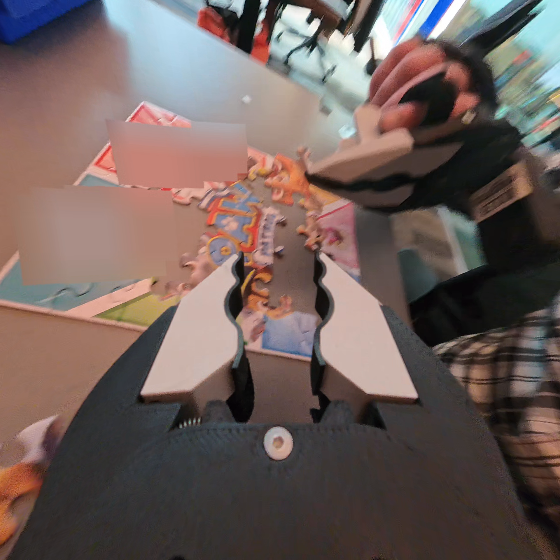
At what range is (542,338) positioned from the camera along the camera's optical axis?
0.815 feet

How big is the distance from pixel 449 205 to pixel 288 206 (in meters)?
0.161

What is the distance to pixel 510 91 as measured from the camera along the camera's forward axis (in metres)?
3.042

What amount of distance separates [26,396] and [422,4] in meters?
5.491

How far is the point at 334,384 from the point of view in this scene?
2.70 inches

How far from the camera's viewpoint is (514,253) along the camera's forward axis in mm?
169

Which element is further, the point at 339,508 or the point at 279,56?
the point at 279,56

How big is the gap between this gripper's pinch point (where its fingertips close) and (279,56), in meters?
2.890

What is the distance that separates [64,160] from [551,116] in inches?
182.42

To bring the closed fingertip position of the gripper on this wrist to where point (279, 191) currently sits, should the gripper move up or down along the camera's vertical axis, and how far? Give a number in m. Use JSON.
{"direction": "up", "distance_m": 0.085}

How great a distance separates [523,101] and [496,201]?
4628 millimetres

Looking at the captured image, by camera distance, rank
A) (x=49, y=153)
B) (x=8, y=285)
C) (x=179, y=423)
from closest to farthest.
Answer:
(x=179, y=423), (x=8, y=285), (x=49, y=153)

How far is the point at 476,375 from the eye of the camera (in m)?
0.283

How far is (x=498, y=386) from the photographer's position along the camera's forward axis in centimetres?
25.4

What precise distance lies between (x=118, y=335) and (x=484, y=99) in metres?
0.298

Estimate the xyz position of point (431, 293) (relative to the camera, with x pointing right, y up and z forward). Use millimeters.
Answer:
(300, -26, 466)

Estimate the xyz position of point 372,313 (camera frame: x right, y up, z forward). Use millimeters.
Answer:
(34, -13, 88)

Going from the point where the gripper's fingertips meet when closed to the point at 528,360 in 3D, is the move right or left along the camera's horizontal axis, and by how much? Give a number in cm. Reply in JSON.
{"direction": "right", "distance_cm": 25.8}

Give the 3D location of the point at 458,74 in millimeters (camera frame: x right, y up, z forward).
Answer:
(124, 143, 163)

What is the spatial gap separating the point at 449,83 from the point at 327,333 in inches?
6.95

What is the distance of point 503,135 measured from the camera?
0.155 m

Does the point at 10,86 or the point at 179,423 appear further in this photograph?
the point at 10,86

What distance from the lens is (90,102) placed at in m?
0.221

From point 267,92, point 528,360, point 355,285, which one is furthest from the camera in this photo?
point 267,92

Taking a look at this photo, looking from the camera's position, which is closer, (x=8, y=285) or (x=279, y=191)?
(x=8, y=285)

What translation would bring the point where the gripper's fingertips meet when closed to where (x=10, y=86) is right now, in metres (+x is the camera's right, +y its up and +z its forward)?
(-0.225, 0.146, 0.044)

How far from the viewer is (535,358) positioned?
24.0 cm
